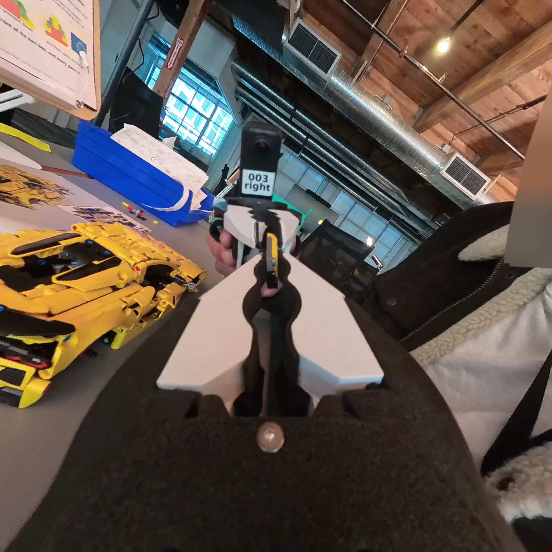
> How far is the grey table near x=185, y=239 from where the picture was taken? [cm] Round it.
About 55 centimeters from the camera.
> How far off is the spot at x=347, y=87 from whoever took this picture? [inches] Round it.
Roughly 121 inches from the viewpoint.
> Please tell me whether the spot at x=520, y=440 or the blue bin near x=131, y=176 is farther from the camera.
The farther one is the blue bin near x=131, y=176.
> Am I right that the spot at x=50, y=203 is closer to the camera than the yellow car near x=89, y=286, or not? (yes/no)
no
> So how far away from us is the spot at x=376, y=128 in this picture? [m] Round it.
Its depth is about 3.33 meters.
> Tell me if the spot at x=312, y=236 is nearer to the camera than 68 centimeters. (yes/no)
no
